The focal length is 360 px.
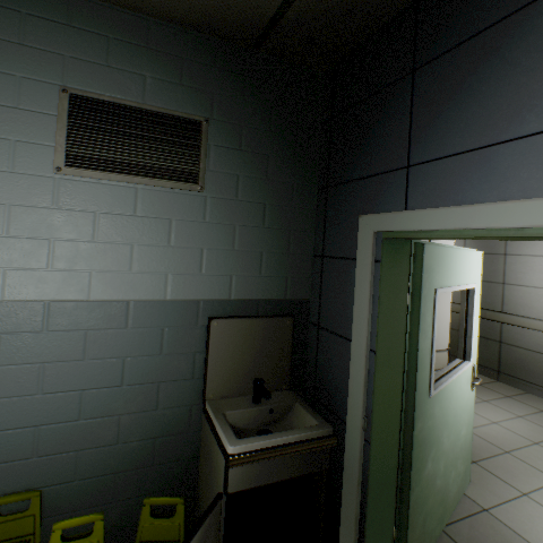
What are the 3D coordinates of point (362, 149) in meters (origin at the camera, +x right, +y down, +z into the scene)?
(0.56, -0.74, 2.09)

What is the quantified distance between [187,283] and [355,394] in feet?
3.97

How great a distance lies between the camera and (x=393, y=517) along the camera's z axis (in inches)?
82.0

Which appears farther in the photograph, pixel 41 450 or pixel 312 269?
pixel 312 269

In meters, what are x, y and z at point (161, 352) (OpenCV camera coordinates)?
(-0.66, 0.48, 2.33)

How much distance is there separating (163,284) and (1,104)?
1231 mm

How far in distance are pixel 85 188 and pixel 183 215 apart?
1.77 feet

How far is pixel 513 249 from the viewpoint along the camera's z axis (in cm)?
556

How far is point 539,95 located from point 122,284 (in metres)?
2.19

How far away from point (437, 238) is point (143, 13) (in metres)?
2.10

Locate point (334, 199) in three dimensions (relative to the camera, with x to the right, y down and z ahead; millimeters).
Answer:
(432, -491, 2387)

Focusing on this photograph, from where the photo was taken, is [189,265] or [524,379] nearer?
[189,265]

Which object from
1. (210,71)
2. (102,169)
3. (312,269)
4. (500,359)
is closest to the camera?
(102,169)

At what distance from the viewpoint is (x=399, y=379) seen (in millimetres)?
2026

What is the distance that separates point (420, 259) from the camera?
6.65 ft

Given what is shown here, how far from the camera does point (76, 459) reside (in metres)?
2.22

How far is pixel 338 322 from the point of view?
230cm

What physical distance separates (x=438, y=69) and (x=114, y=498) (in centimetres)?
289

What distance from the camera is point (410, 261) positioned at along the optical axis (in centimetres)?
204

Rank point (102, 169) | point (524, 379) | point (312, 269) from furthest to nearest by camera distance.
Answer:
point (524, 379)
point (312, 269)
point (102, 169)

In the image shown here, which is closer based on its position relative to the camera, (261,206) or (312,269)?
(261,206)

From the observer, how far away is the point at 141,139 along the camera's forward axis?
216 cm

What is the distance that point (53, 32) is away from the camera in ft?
6.46
